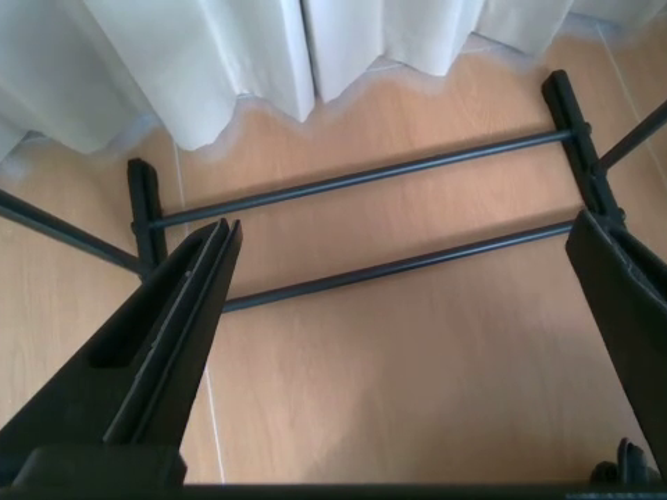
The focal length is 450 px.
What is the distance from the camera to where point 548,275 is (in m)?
0.72

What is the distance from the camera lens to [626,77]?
2.677 ft

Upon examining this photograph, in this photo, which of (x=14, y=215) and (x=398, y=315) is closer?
(x=14, y=215)

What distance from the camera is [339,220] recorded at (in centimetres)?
77.8

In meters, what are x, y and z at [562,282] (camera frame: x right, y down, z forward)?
(0.373, 0.053, 0.716)

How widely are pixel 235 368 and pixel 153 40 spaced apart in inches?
18.67

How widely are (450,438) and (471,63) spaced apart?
0.67 meters

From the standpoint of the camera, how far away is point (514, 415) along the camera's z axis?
66.6cm

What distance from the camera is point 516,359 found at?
690 mm

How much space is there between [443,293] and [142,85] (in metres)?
0.53

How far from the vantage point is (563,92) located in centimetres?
77.9

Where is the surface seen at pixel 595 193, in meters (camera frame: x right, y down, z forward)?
(0.439, -0.095, 0.730)

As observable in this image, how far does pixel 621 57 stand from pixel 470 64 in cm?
29.6

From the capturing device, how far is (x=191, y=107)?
2.373 feet

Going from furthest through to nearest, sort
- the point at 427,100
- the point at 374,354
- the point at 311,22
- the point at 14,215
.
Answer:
the point at 427,100 > the point at 374,354 > the point at 311,22 > the point at 14,215

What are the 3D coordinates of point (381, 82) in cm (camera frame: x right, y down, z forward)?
(9.0, -31.4, 84.7)

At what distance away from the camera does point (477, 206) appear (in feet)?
2.51

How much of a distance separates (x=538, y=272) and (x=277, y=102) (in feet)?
1.71

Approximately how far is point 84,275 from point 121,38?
412 mm

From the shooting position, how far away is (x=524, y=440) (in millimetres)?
656

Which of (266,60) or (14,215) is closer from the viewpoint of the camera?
(14,215)

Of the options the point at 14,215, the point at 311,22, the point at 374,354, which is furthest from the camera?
the point at 374,354
